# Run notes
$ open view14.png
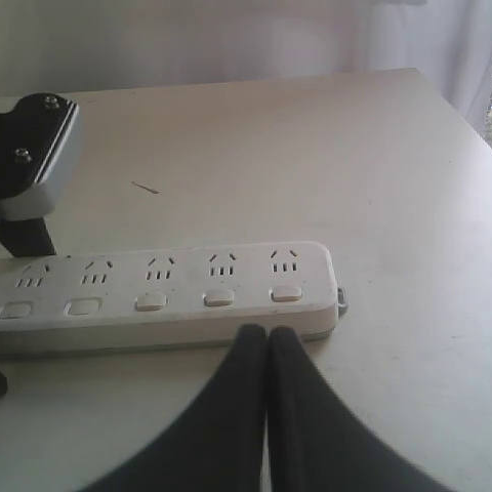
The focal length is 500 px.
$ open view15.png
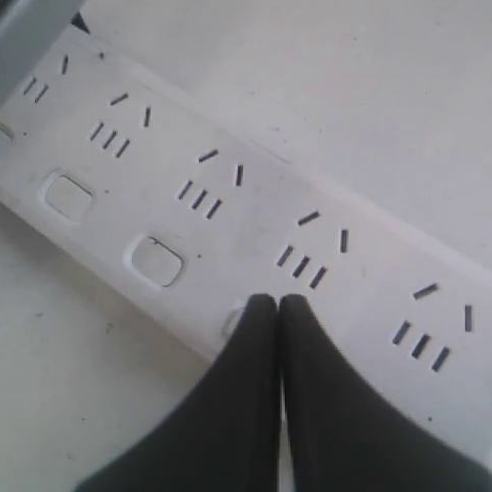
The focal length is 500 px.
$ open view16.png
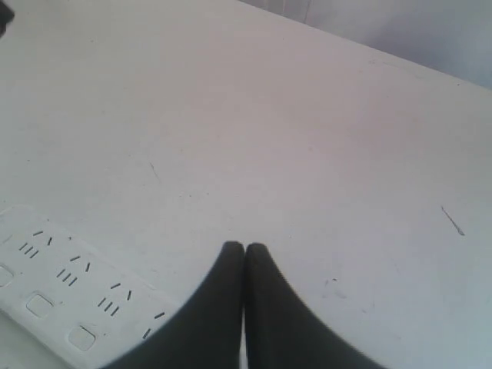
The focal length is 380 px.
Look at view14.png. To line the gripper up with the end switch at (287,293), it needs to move 1.4 centimetres right.
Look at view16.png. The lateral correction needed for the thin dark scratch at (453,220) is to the right.
